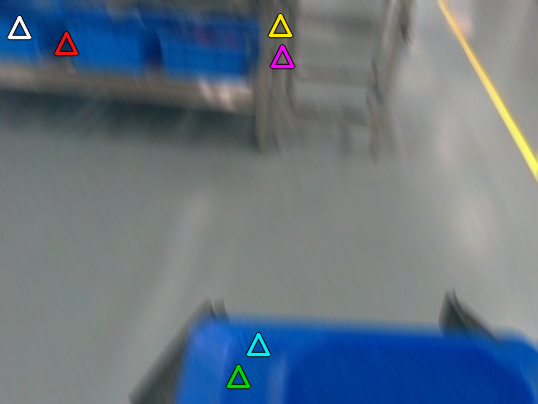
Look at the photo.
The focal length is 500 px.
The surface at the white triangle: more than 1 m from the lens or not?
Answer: yes
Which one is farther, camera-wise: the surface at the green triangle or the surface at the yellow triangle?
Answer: The surface at the yellow triangle is farther.
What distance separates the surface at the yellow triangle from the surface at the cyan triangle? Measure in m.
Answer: 2.15 m
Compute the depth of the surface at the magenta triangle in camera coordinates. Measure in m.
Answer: Around 2.16 m.
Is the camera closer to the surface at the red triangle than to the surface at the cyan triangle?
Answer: no
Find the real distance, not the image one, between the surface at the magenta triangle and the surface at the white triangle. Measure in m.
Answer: Close to 1.12 m.
